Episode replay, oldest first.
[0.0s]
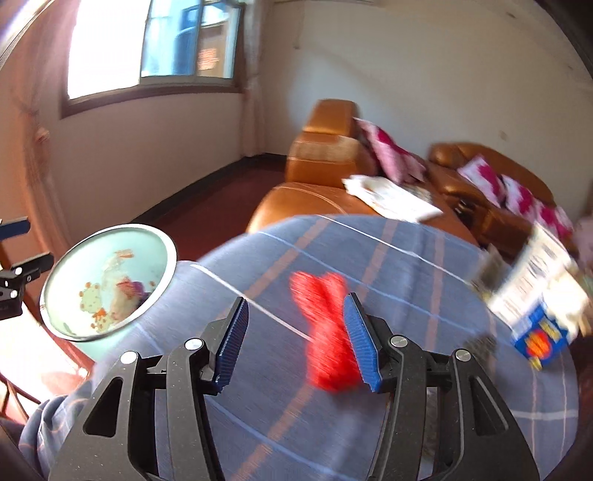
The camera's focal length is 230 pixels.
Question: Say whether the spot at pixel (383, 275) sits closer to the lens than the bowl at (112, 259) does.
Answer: Yes.

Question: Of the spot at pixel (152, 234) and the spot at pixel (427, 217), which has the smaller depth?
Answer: The spot at pixel (152, 234).

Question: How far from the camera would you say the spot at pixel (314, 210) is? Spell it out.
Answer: Eighty-five centimetres.

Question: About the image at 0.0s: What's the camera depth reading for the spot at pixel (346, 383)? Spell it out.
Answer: Fourteen centimetres.

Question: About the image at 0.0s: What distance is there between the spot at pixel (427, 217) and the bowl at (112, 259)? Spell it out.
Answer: One hundred seven centimetres.

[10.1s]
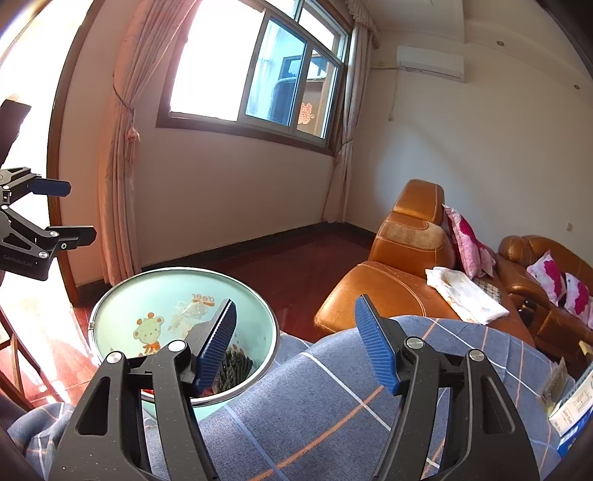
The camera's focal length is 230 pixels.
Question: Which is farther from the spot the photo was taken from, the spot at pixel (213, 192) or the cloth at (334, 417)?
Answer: The spot at pixel (213, 192).

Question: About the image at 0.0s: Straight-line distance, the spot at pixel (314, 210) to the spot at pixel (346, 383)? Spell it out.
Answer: Seventy-five centimetres.

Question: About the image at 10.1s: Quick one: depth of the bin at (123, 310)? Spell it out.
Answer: Twenty-three centimetres.

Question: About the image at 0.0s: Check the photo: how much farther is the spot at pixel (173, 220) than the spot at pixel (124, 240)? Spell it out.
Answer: One hundred fourteen centimetres.

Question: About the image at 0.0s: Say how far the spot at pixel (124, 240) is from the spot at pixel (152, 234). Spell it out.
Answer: Seven centimetres.

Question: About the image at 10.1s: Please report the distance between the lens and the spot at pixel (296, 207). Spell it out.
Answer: Two hundred nine centimetres.

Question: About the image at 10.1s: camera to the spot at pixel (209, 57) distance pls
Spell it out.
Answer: Ninety-one centimetres.

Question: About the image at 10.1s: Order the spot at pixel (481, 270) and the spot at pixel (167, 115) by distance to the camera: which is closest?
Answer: The spot at pixel (167, 115).

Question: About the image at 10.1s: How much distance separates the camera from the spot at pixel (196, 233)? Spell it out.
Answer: One hundred thirty-one centimetres.

